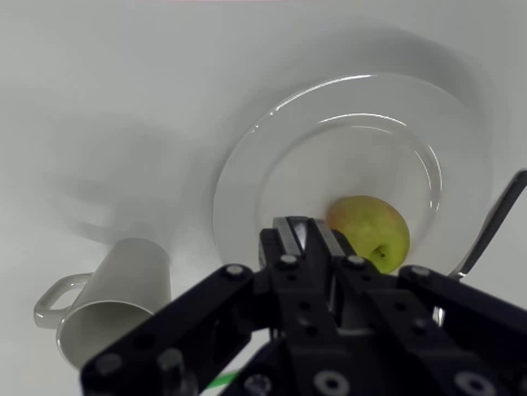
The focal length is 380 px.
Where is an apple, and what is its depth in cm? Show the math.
Pixel: (369, 223)
Edges: (342, 198), (404, 259)
Apparent size = √((404 − 342)² + (259 − 198)²) = 87 px
Real size ≈ 7.1 cm
Distance = focal length × real size / apparent size = 380 × 7.1 / 87 = 31.0 cm
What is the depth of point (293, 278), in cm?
11.6
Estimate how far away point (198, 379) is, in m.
0.10
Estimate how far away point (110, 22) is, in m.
0.29
